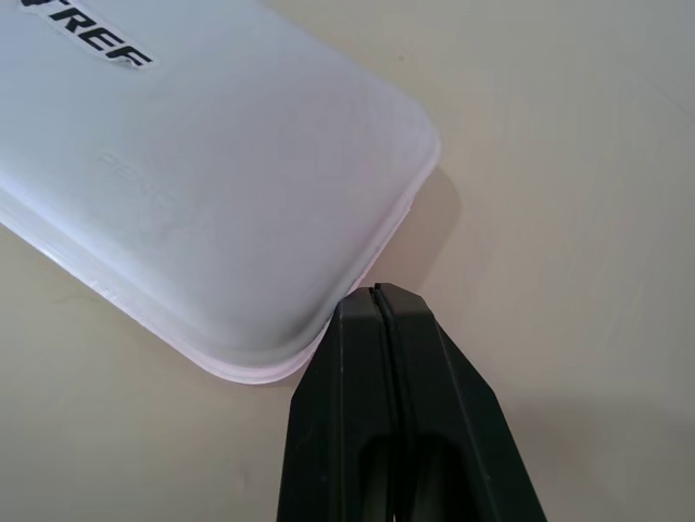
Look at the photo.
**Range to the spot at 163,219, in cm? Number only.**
8.6

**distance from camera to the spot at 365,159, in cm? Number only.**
10.2

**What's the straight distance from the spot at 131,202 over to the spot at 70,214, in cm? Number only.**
1.2

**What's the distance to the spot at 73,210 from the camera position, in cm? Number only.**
8.4

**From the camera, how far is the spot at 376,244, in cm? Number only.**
9.6

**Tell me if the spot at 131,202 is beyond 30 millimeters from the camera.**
Yes

